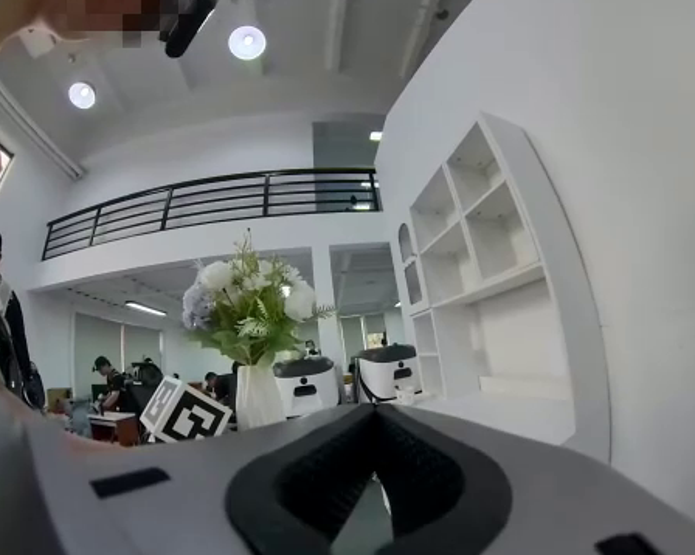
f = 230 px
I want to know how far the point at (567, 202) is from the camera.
0.6 metres.
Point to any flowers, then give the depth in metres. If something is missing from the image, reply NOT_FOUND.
(244, 304), 0.3 metres
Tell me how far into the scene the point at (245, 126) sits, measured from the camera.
3.3 metres.
